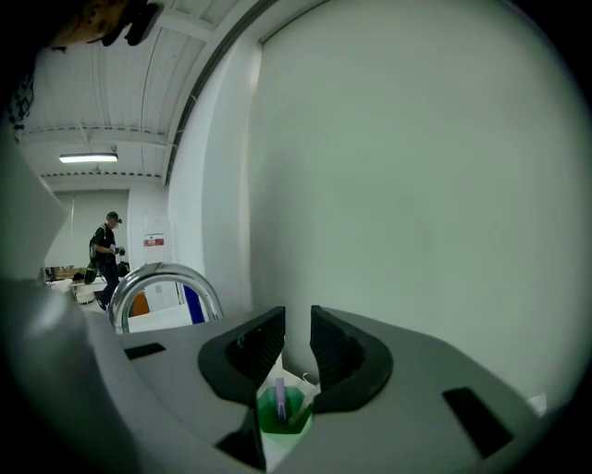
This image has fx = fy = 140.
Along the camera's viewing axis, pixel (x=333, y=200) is 0.28 m out.
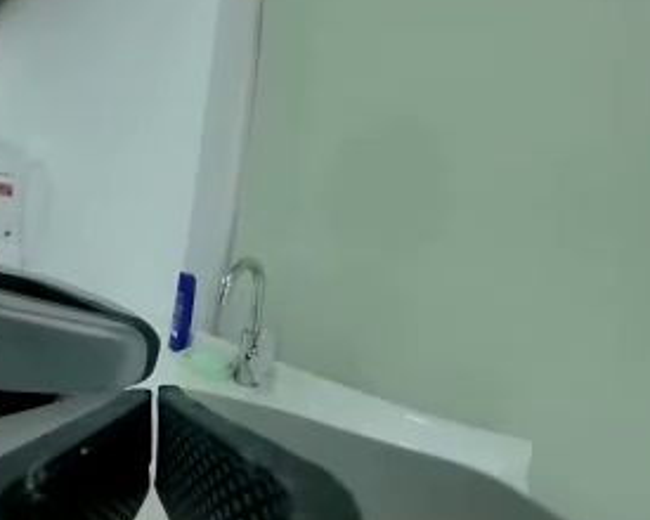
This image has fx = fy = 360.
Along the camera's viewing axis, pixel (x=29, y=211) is 1.18 m out.
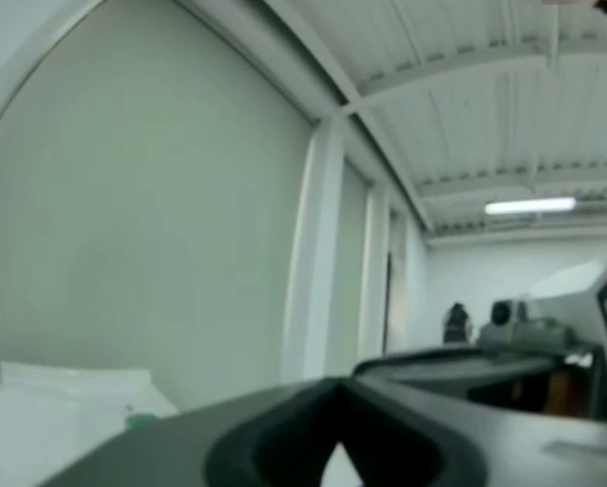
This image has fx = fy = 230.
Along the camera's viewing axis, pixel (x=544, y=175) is 1.77 m out.
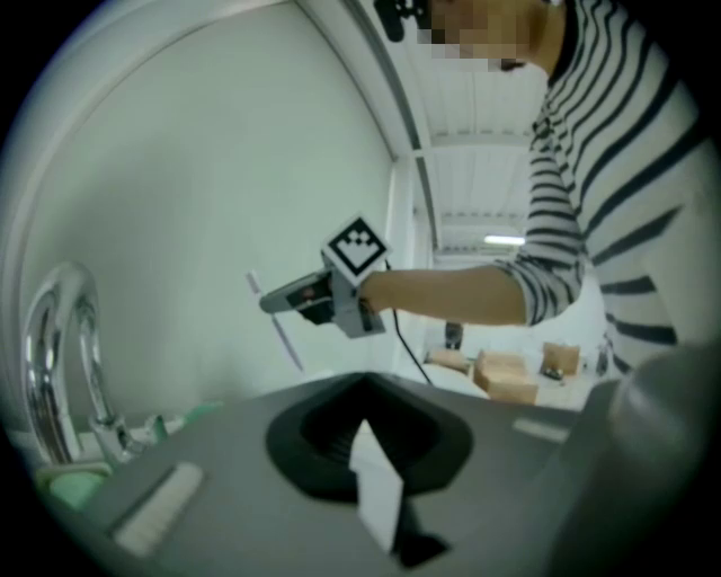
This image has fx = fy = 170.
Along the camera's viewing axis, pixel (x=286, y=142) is 0.44 m out.
